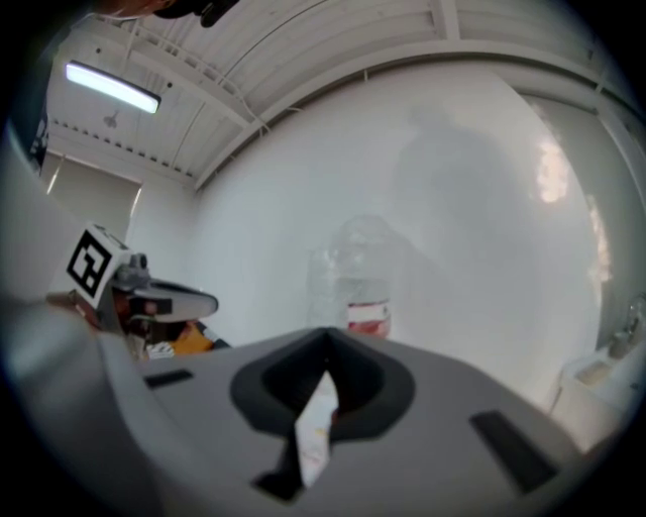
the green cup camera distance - Green cup not visible.
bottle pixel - (363, 279)
